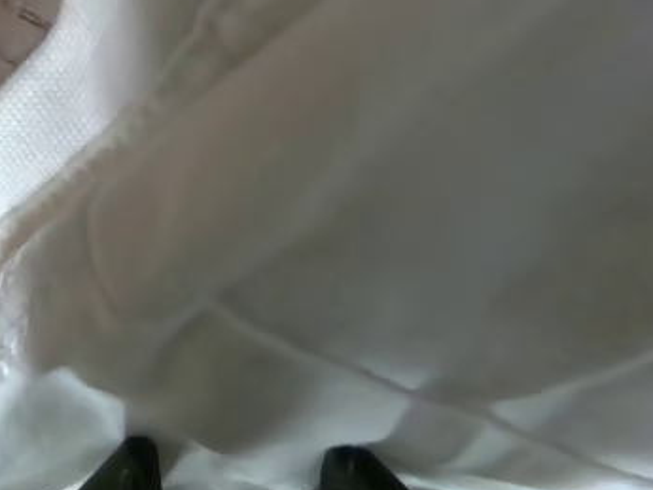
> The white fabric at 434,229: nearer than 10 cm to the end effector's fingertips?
yep
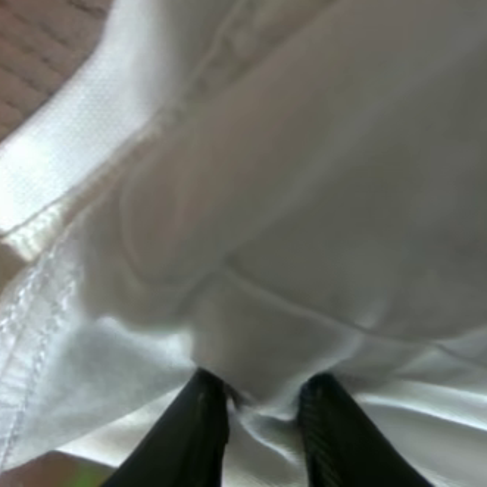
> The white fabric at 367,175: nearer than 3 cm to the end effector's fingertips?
nope
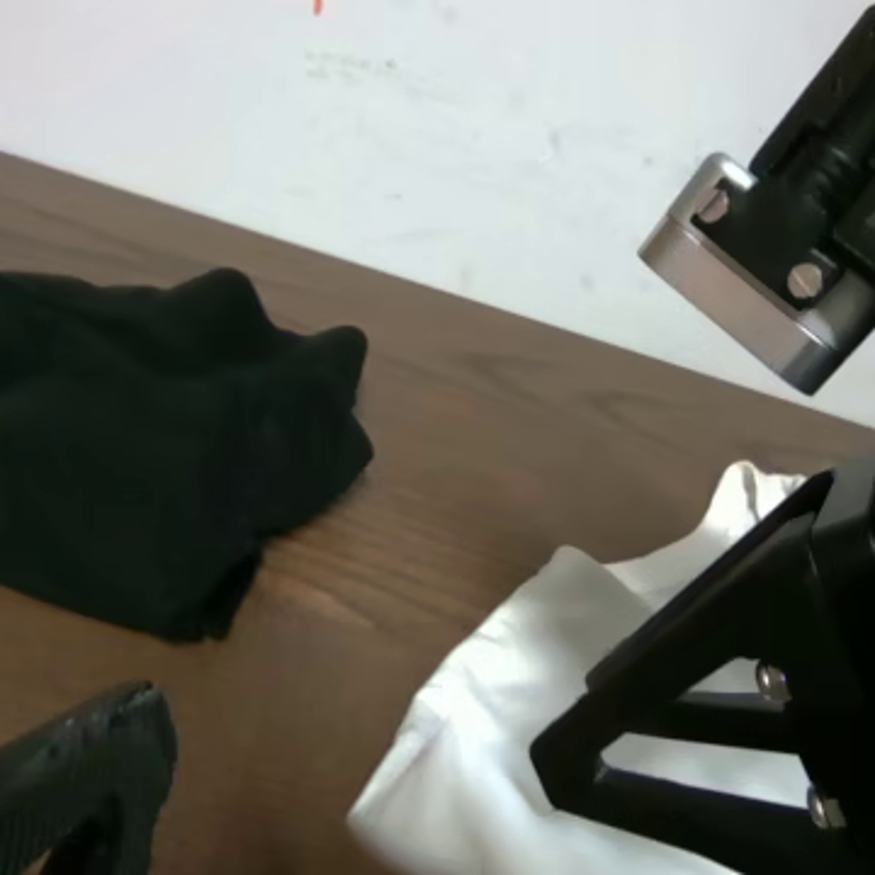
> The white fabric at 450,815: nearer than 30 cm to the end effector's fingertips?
yep
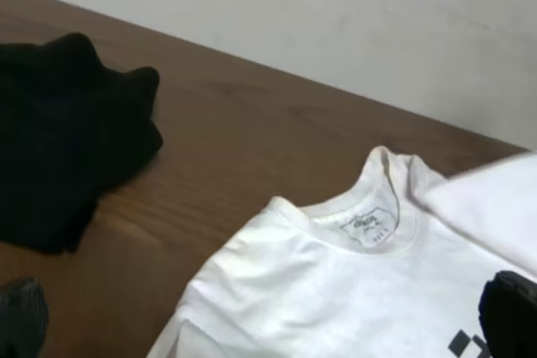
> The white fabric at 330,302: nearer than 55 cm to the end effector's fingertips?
yep
